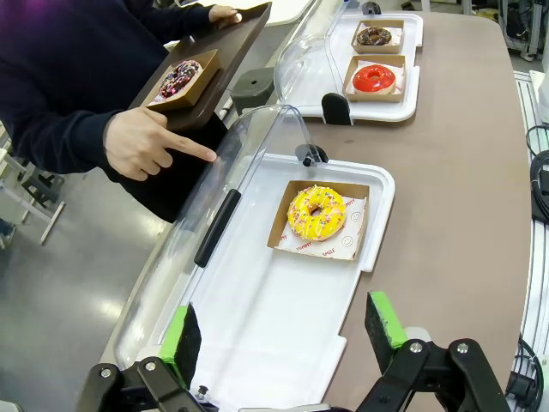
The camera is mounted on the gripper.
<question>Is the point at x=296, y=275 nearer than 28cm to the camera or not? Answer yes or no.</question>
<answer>no</answer>
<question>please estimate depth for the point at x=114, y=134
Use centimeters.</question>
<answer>37.4cm</answer>
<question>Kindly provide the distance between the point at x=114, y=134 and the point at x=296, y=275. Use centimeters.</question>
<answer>33.9cm</answer>
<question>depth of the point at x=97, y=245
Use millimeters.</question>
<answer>2158mm</answer>
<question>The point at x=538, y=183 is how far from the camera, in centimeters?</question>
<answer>50.7cm</answer>
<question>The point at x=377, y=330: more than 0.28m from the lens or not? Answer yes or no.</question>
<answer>no</answer>
